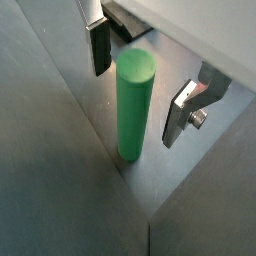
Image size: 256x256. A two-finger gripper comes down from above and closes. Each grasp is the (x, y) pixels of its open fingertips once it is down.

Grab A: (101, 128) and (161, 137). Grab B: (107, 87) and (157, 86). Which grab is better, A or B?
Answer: B

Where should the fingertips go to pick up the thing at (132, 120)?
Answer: [[105, 95], [161, 102]]

